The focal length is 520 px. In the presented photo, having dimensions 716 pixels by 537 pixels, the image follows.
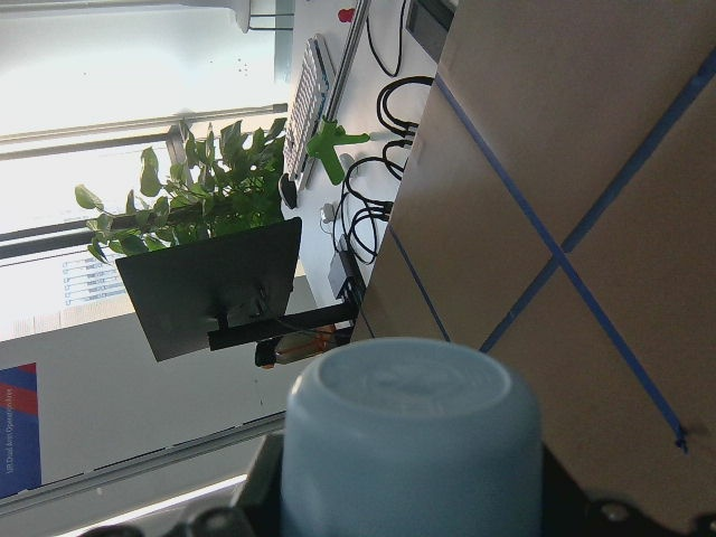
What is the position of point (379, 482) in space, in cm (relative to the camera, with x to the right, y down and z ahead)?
(0.4, 4.0, 9.7)

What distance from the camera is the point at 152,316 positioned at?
1.00 metres

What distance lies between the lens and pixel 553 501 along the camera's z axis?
0.12 m

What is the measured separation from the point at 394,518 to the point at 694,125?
12.04 inches

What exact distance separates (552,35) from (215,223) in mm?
2723

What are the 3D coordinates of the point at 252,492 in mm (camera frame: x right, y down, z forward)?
(-25, 51, 119)

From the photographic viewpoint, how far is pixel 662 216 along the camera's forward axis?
0.33 metres

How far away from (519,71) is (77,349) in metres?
2.50

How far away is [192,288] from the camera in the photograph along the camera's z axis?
38.28 inches

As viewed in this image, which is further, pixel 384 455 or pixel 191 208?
pixel 191 208

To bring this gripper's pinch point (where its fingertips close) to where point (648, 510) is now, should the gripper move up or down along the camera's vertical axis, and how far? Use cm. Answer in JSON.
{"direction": "down", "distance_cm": 12.9}

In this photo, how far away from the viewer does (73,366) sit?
2.36m

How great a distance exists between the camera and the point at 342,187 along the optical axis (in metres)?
1.06

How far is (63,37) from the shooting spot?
3031 mm

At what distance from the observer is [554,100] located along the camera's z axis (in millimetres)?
398

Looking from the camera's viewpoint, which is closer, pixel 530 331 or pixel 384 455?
pixel 384 455

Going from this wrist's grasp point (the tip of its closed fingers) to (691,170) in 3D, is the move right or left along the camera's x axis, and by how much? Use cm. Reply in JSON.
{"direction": "right", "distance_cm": 18.5}

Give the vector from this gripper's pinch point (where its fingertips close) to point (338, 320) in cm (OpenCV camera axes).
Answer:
(-6.0, 5.6, 97.7)

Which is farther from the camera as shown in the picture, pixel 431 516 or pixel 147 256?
pixel 147 256

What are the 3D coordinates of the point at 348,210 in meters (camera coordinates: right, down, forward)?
(-0.025, -0.119, 1.073)

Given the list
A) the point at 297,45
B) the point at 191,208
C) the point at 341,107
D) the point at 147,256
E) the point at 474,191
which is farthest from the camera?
the point at 191,208

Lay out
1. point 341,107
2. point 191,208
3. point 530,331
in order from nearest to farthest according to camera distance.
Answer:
point 530,331
point 341,107
point 191,208

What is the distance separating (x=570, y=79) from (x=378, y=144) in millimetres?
504

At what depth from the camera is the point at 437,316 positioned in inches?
25.84

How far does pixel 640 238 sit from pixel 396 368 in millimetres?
295

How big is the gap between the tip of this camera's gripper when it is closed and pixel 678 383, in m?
0.28

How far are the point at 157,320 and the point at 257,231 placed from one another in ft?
1.01
